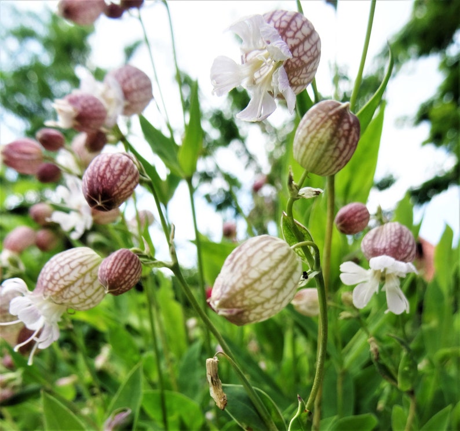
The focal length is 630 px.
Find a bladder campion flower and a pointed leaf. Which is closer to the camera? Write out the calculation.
Bladder campion flower: pixel (270, 61), depth ~ 11.6 cm
Pointed leaf: pixel (192, 137), depth ~ 16.0 cm
Depths: 11.6 < 16.0
Closer: bladder campion flower
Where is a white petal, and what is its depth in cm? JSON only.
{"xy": [225, 75], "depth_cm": 11.6}
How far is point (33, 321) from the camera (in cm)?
12.7
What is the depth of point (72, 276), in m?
0.12
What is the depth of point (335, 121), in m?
0.11
